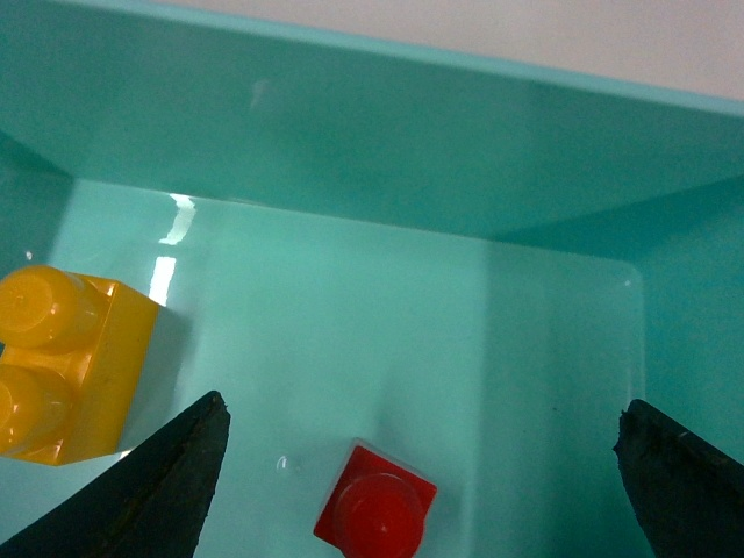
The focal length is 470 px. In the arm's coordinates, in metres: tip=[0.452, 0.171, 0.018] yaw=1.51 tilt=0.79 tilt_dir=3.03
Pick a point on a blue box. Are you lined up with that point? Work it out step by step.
Blue box: pixel (349, 128)
Going straight down, the gripper lands at: (389, 404)
Error right in the image: about -0.019 m
Error up in the image: about 0.080 m
Image right, in the arm's axes = (cos(yaw), sin(yaw)) = (cos(1.51), sin(1.51)) = (0.061, 0.998)
Image up, in the arm's axes = (-sin(yaw), cos(yaw)) = (-0.998, 0.061)
Move = error right * image right + error up * image up = -0.019 * (0.061, 0.998) + 0.080 * (-0.998, 0.061) = (-0.081, -0.014) m
Goal = tip + move = (0.452, 0.171) + (-0.081, -0.014) = (0.371, 0.157) m
Distance to move = sqrt((-0.081)^2 + (-0.014)^2) = 0.082 m
Lined up (within 0.02 m)? 0.082 >= 0.02, so no
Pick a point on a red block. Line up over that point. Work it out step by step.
Red block: pixel (374, 514)
Going straight down, the gripper lands at: (389, 404)
Error right in the image: about -0.008 m
Error up in the image: about -0.032 m
Image right, in the arm's axes = (cos(yaw), sin(yaw)) = (cos(1.51), sin(1.51)) = (0.061, 0.998)
Image up, in the arm's axes = (-sin(yaw), cos(yaw)) = (-0.998, 0.061)
Move = error right * image right + error up * image up = -0.008 * (0.061, 0.998) + (-0.032) * (-0.998, 0.061) = (0.031, -0.010) m
Goal = tip + move = (0.452, 0.171) + (0.031, -0.010) = (0.483, 0.161) m
Distance to move = sqrt(0.031^2 + (-0.010)^2) = 0.033 m
Lined up already (within 0.02 m)? 0.033 >= 0.02, so no
